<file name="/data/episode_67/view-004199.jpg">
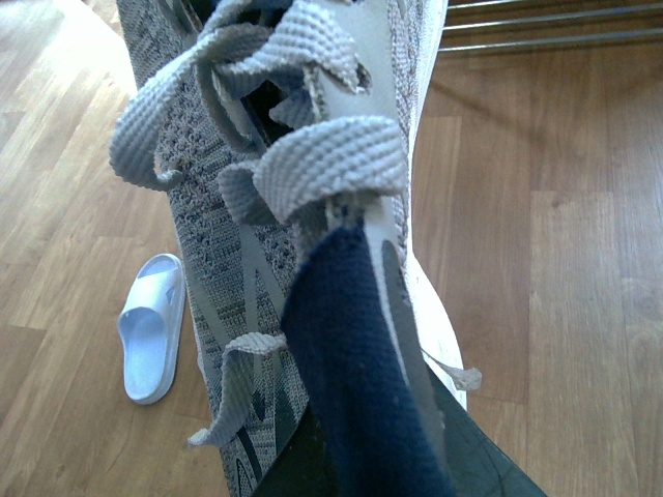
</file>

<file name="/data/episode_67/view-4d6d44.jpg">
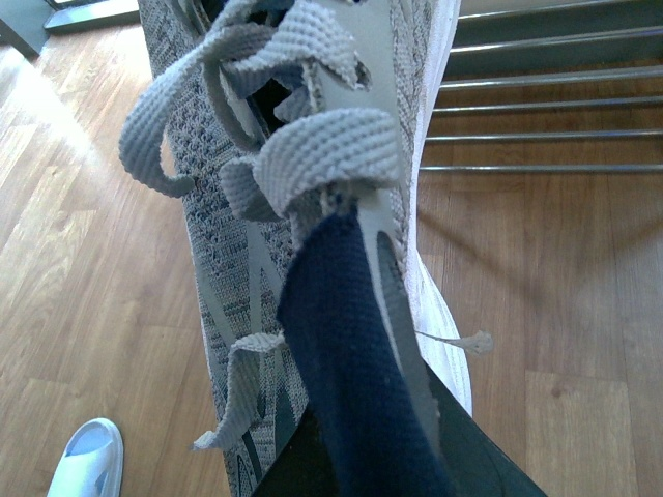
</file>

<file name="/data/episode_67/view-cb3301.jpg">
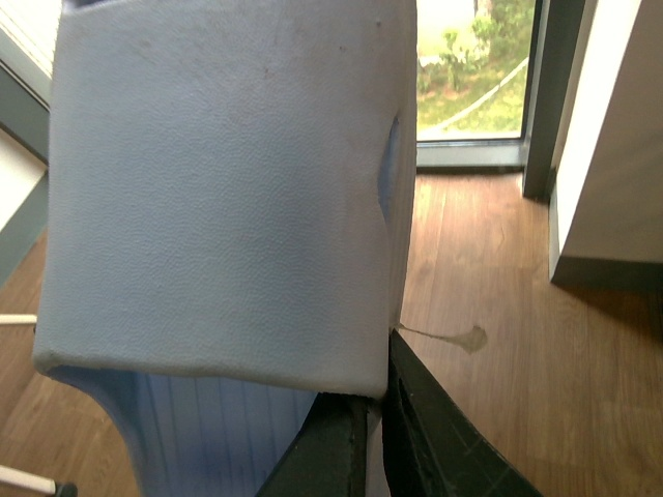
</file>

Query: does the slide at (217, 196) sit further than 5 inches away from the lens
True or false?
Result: False.
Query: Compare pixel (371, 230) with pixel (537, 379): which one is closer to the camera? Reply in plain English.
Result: Pretty sure it's pixel (371, 230).
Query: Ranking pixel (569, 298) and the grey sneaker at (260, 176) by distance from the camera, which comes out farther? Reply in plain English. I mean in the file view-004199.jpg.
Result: Pixel (569, 298), I'd say.
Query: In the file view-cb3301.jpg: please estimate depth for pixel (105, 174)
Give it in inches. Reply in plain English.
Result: Approximately 2.7 inches.
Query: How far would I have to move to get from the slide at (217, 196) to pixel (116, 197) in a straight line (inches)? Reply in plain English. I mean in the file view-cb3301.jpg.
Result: Looks like 0.7 inches.
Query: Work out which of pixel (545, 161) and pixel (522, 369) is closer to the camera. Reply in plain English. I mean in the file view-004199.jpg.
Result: The closer one is pixel (522, 369).
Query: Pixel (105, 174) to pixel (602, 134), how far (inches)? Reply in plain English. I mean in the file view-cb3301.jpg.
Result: Estimated: 25.5 inches.
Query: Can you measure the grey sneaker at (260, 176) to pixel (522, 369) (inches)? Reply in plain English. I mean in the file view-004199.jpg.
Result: ~19.4 inches
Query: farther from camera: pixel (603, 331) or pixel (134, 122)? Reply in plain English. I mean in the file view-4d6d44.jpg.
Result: Pixel (603, 331).
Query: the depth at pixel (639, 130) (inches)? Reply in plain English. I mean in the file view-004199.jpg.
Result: That's 21.9 inches.
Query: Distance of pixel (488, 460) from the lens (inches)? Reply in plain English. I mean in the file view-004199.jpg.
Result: Looks like 2.4 inches.
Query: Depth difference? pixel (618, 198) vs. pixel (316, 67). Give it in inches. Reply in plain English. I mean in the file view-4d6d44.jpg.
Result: Roughly 18.3 inches farther from the camera.
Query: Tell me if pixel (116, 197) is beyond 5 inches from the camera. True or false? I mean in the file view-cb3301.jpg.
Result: False.
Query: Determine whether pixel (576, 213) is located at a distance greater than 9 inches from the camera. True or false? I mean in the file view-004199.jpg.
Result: True.
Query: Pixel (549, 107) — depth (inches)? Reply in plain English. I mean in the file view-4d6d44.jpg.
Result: I'd say 22.9 inches.
